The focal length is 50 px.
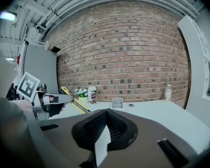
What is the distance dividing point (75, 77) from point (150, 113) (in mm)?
888

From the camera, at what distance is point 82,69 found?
25.36 inches

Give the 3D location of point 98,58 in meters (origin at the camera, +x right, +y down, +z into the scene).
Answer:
(-0.072, -0.287, 0.575)

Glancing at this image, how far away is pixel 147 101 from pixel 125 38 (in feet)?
2.457

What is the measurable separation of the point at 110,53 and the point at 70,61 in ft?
1.879

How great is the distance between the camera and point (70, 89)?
0.744 meters

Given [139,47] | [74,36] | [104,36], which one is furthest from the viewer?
[74,36]

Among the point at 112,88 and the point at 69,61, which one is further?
the point at 69,61

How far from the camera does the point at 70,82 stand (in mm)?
722

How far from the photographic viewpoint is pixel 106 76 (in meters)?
0.585

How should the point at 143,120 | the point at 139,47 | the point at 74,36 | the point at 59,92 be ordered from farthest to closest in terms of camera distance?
the point at 59,92
the point at 74,36
the point at 139,47
the point at 143,120

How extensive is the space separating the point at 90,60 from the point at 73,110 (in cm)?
56.3

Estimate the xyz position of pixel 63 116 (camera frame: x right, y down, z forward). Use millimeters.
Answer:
(-352, 278, 360)

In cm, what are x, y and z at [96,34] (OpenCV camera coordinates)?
(-11.7, -62.2, 53.5)

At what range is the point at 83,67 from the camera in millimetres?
639

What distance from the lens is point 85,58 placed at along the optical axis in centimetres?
61.5

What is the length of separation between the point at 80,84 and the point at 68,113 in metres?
0.369

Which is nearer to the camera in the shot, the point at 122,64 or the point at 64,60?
the point at 122,64

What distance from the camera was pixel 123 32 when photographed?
1.502ft

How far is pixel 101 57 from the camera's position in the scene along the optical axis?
1.859 ft

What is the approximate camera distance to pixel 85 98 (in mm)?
594

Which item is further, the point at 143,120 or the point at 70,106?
the point at 70,106

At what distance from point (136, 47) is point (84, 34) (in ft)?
2.236
